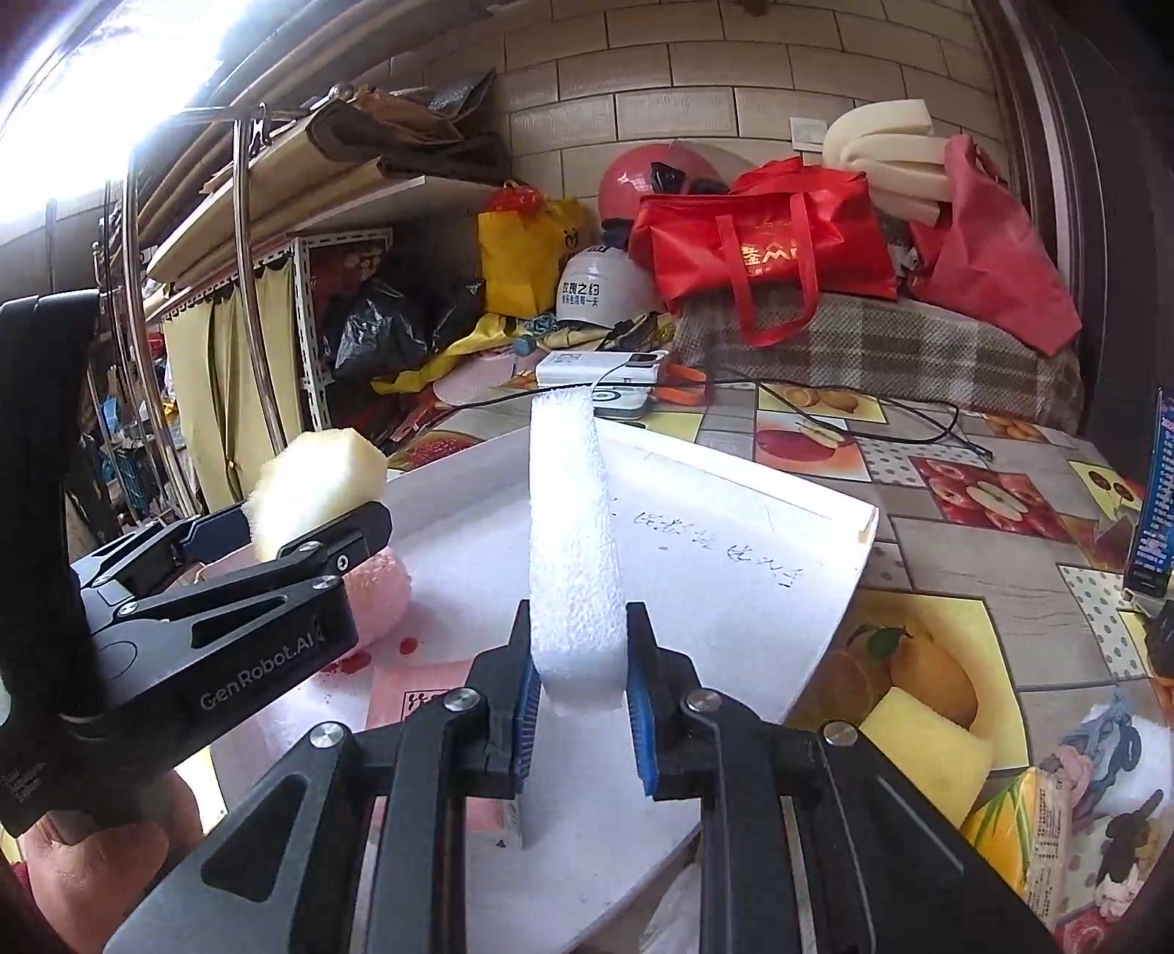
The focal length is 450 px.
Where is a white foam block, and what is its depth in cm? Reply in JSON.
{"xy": [577, 594], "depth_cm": 9.8}
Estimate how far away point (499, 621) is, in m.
0.22
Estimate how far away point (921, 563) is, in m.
0.23
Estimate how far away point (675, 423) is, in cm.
44.5
